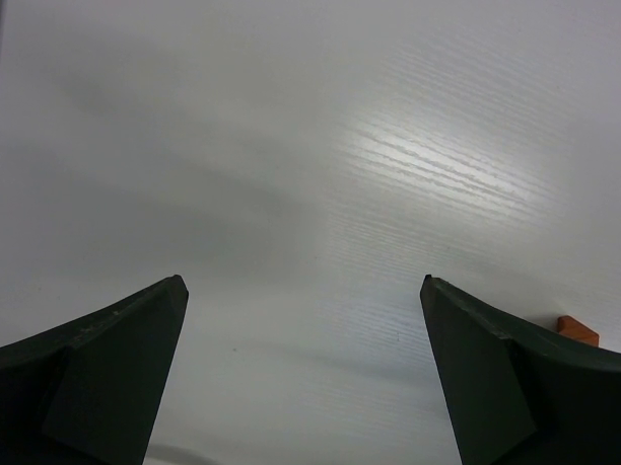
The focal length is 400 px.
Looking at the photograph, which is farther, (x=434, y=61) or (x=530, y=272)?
(x=530, y=272)

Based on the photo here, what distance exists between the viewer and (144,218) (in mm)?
245

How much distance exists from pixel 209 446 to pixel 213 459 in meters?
0.013

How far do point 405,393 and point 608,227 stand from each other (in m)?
0.188

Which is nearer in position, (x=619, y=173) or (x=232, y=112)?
(x=232, y=112)

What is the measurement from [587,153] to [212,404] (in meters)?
0.311

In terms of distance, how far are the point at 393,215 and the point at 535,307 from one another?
0.132 metres

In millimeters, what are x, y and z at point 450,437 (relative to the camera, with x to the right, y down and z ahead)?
(112, 164, 312)

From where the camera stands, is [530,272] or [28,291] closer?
[28,291]

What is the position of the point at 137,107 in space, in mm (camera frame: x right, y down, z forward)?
(-99, -71, 228)

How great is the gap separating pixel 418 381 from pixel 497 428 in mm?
225

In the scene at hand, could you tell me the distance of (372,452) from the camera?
1.014ft

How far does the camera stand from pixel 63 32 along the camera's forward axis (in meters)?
0.216

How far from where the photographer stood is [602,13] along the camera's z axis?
23.4 centimetres

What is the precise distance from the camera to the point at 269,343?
0.276m

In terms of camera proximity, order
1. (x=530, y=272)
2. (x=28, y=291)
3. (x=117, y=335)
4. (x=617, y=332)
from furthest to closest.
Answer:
1. (x=617, y=332)
2. (x=530, y=272)
3. (x=28, y=291)
4. (x=117, y=335)

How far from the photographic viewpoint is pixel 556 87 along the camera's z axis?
0.800 feet

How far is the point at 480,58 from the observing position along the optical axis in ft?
0.773

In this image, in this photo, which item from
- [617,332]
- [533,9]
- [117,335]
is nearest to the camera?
[117,335]

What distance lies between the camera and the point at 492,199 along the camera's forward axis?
260 mm

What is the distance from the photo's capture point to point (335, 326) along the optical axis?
0.906 feet

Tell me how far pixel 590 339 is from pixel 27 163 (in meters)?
0.374

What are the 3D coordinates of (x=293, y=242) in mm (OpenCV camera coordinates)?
(-11, 7, 257)
